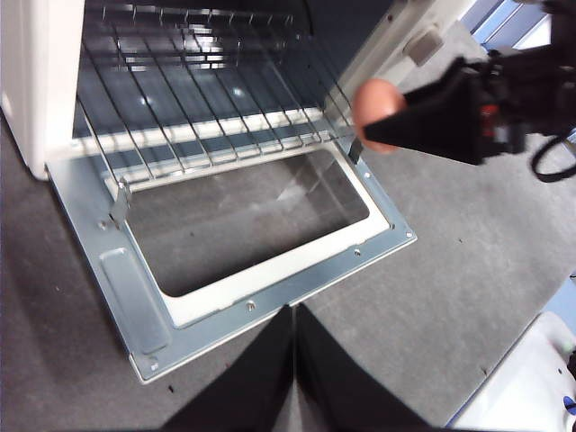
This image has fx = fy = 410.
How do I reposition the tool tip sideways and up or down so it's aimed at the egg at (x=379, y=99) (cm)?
6 cm to the right, 5 cm up
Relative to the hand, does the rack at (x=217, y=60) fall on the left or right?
left
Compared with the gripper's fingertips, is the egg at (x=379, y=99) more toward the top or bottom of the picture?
top
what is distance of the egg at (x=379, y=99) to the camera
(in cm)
32 cm
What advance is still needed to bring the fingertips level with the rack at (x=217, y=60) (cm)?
37 cm
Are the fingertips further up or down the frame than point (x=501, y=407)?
up
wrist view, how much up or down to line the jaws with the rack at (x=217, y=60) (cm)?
7 cm up
